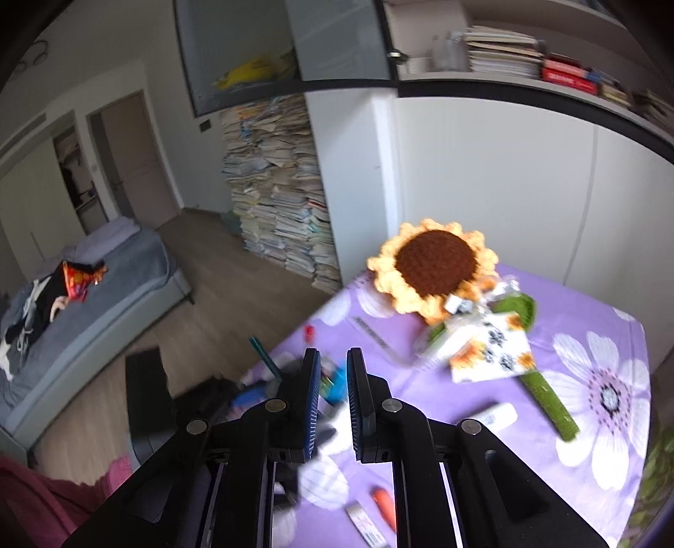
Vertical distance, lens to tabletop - 11.1 in
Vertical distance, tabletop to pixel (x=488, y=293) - 2.0 in
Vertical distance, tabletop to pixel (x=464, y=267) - 2.4 in
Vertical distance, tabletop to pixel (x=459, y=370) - 1.0 in
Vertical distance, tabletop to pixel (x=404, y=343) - 0.0 in
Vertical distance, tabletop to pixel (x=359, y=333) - 0.0 in
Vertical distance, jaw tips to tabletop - 6.8 in
